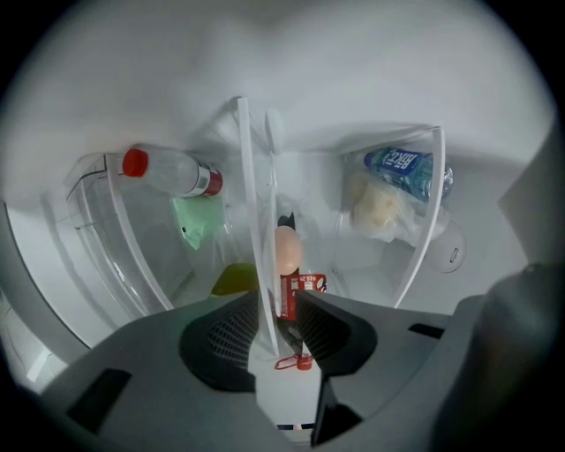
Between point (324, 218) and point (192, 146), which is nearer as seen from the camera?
point (192, 146)

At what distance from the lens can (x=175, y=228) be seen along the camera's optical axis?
35.8 centimetres

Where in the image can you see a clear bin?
(96,221)

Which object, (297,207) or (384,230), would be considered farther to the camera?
(297,207)

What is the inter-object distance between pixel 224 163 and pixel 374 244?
22.12 inches

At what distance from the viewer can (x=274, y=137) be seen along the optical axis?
171 millimetres

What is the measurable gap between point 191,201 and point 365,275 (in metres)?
0.555

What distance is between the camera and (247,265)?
1.240 feet

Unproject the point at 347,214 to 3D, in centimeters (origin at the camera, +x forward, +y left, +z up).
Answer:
(38.9, -20.5, 3.8)

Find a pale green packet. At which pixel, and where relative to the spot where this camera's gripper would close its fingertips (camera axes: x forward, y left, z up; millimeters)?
(199, 221), offset (124, 167, 64)

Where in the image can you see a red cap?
[135, 162]

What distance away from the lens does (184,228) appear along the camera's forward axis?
0.213 meters

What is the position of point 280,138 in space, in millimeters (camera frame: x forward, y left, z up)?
(185, 2, 137)

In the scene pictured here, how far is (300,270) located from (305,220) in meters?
0.133

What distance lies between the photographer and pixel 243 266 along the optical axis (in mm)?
373

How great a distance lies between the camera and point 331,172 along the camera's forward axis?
34.9cm

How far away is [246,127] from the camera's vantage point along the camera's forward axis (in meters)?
0.076

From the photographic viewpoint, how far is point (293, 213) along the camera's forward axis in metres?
0.306

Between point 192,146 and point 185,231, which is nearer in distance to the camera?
point 192,146

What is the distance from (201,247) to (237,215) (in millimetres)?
166
